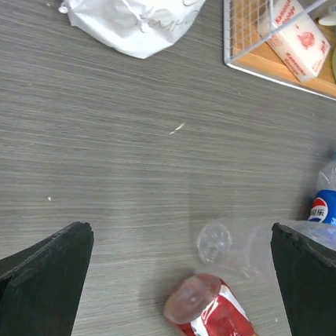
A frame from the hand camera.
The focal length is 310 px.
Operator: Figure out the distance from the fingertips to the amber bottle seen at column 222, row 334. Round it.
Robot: 8 inches
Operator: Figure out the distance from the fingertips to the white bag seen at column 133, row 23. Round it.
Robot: 8 inches
